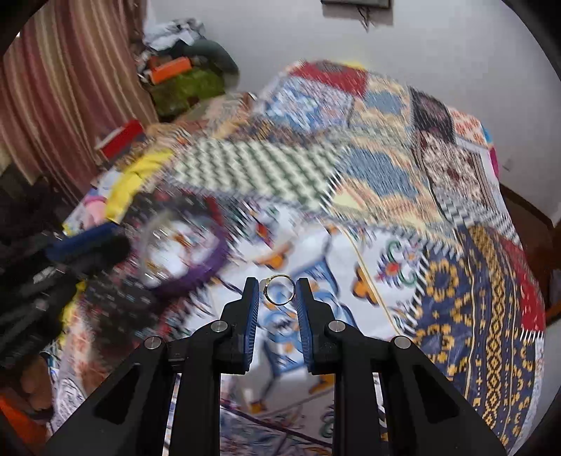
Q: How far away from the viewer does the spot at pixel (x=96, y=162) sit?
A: I'd say 116 cm.
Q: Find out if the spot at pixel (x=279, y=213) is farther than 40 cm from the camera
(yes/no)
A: No.
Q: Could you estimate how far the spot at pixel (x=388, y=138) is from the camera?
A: Looks like 39 cm.
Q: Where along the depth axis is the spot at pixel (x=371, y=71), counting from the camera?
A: 52 cm from the camera.
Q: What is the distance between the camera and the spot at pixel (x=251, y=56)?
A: That's 118 cm.
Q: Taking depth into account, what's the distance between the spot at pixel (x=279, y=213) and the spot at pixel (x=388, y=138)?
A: About 34 cm, straight-line.
